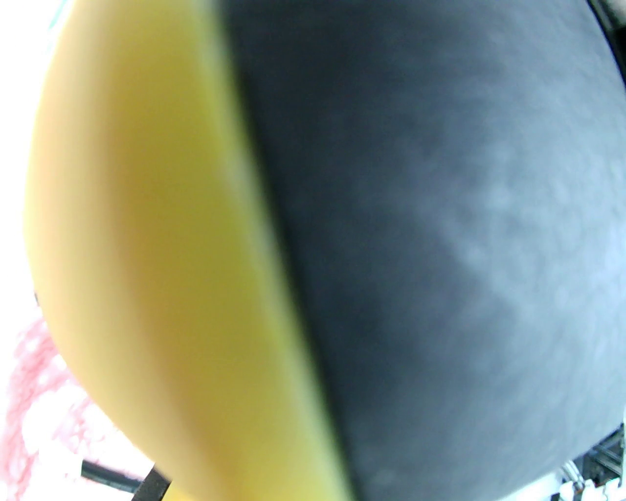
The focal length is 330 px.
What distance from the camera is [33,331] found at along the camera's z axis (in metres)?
0.172

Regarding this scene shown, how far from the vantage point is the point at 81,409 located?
0.550ft

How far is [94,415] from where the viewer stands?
0.171m

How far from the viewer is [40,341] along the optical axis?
17.3cm

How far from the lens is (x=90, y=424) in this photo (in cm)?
16.6

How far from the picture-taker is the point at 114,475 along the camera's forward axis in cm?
14.7

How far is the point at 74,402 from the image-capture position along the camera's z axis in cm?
16.7

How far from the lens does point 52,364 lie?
17.1 centimetres
